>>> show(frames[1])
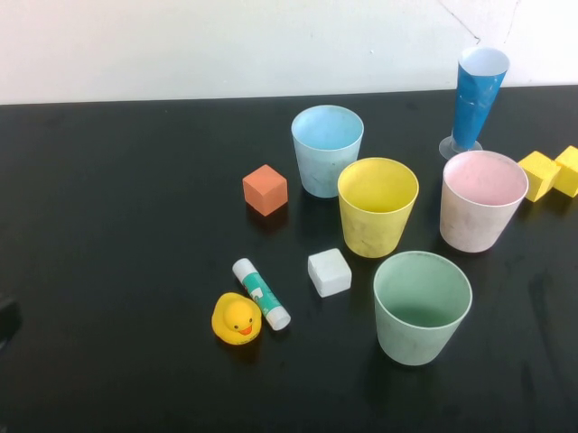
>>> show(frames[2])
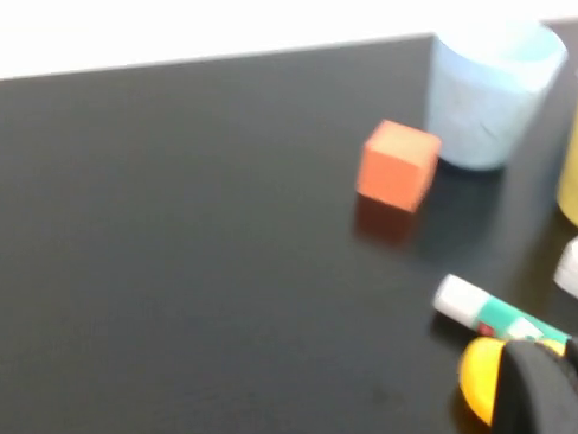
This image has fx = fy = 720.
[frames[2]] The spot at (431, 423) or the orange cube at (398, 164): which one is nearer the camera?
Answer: The spot at (431, 423)
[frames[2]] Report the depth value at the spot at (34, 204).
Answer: Approx. 0.437 m
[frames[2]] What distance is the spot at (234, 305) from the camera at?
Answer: Approx. 0.376 m
